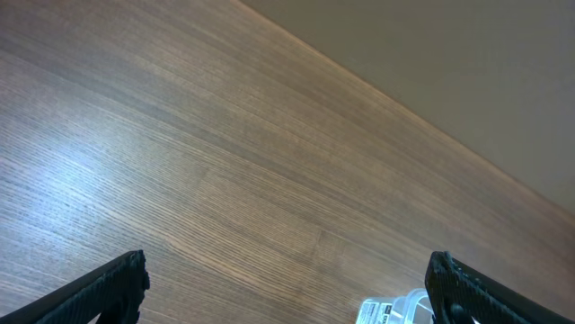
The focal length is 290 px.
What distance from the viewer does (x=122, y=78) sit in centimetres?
35.7

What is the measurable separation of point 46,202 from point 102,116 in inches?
4.23

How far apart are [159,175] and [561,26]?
1.643 feet

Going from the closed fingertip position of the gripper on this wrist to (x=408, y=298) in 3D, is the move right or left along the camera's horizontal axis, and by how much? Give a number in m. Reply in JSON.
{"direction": "right", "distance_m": 0.119}

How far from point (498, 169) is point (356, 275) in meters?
0.395

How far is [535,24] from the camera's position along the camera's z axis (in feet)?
1.145

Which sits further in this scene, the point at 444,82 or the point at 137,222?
the point at 444,82

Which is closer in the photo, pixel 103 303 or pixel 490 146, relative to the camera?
pixel 103 303

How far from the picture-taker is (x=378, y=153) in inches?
18.28

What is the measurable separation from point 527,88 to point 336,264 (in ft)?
1.224

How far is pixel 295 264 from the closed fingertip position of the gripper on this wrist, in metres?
0.272

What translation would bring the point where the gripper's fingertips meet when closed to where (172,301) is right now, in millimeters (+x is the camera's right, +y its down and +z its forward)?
(-116, 106, 197)

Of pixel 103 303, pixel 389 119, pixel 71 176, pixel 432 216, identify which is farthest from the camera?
pixel 389 119

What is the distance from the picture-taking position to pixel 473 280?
0.237 ft

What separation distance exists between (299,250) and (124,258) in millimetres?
293

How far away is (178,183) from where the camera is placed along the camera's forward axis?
0.337 m

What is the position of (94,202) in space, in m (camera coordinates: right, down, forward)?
(-0.200, 0.042, 0.299)

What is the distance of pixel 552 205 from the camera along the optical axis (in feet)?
1.925

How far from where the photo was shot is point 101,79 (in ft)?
1.138

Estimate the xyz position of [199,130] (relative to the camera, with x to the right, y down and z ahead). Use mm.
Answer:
(-112, -41, 370)

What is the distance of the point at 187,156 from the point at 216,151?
3.6 cm

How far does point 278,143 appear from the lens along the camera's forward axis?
1.329 feet

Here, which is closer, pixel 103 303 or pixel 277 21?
pixel 103 303

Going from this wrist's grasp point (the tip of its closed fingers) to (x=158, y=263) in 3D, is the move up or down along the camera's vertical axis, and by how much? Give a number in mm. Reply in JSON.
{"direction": "down", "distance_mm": 70}

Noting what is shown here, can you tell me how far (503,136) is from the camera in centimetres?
50.2

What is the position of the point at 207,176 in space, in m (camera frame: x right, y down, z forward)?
(-0.097, 0.017, 0.352)

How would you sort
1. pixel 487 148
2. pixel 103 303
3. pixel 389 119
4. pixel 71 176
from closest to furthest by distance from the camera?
pixel 103 303 < pixel 71 176 < pixel 389 119 < pixel 487 148
